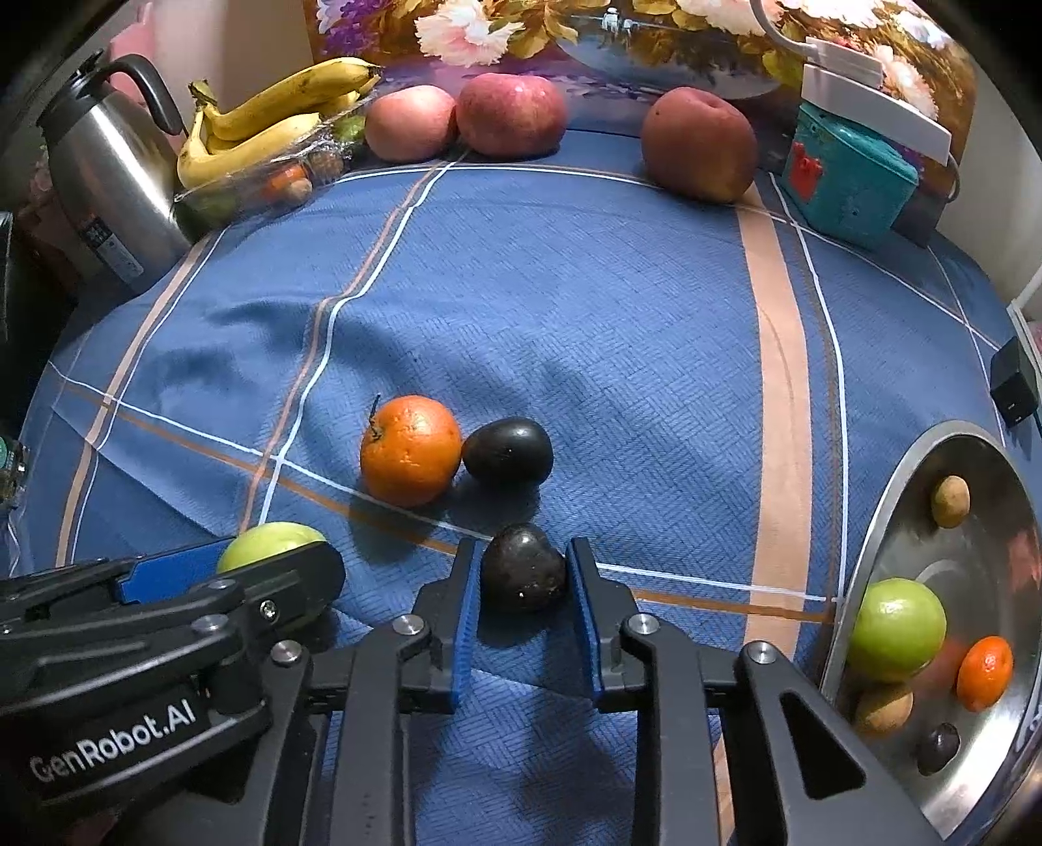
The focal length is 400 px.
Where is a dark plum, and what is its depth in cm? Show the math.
Position in the image: (508, 451)
Opposite edges: (462, 451), (553, 451)
Span in pixels = 553 − 462 = 91 px
Real span ≈ 2.9 cm
Distance from the camera = focal length × real span / span in pixels = 400 × 2.9 / 91 = 12.7 cm
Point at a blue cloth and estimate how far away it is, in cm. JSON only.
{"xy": [587, 313], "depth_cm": 16.3}
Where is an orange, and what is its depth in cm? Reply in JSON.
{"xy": [411, 450], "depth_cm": 12.0}
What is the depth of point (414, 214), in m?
0.207
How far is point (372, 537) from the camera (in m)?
0.139
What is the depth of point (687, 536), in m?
0.127
